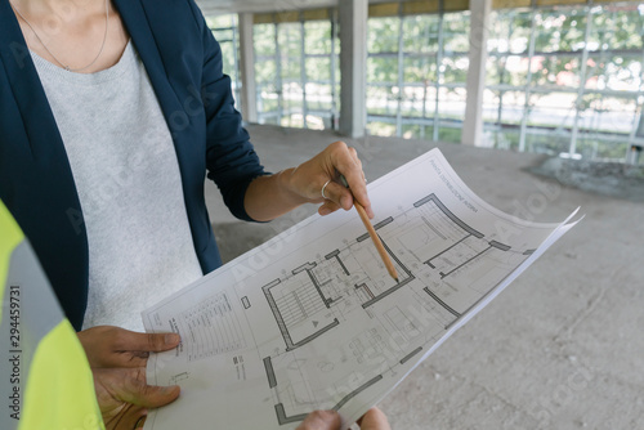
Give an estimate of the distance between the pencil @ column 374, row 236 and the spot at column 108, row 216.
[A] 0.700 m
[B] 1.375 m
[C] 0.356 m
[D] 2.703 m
[C]
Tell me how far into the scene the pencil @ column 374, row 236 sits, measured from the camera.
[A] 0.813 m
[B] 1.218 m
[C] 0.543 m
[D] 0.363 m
[A]
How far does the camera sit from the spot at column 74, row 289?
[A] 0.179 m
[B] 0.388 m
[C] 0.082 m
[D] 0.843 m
[D]
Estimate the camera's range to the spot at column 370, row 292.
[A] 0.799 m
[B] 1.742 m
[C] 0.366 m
[A]
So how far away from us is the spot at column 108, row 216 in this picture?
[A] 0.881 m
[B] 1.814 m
[A]
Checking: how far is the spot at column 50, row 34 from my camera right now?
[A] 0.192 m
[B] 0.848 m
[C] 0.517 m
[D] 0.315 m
[B]
